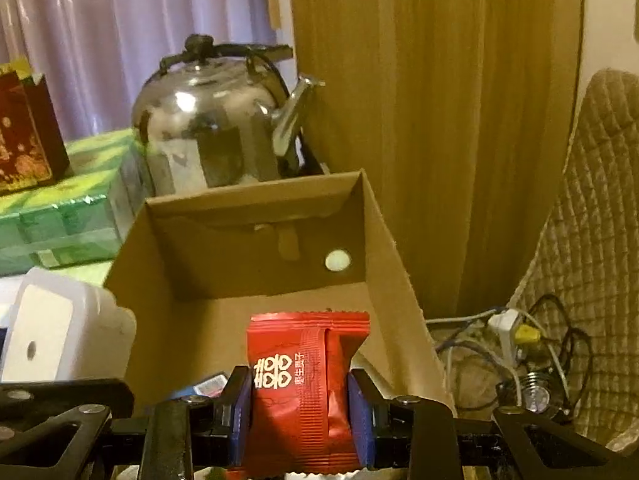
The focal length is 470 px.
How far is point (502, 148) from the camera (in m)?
0.691
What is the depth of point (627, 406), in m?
0.514
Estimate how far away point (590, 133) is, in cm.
56.4
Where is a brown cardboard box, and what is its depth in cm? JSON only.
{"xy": [204, 261], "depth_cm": 46.5}
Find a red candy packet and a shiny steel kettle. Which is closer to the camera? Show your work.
Red candy packet: at (298, 355), depth ~ 12.5 cm
Shiny steel kettle: at (218, 116), depth ~ 54.9 cm
Depths: 12.5 < 54.9
Closer: red candy packet
